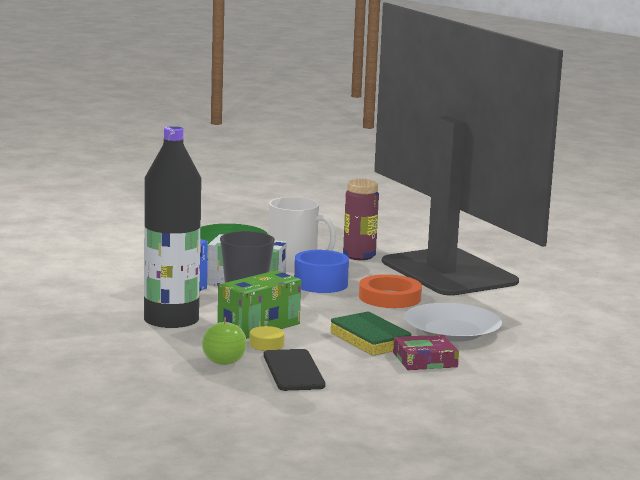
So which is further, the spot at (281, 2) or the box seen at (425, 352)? the spot at (281, 2)
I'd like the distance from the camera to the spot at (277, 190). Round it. 3.2 metres
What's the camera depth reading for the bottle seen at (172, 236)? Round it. 2.4 metres
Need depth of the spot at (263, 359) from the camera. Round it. 2.3 metres
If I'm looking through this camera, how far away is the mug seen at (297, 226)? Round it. 2.7 metres
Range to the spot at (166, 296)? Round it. 2.4 metres
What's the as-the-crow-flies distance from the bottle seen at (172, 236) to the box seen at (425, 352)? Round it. 0.4 metres
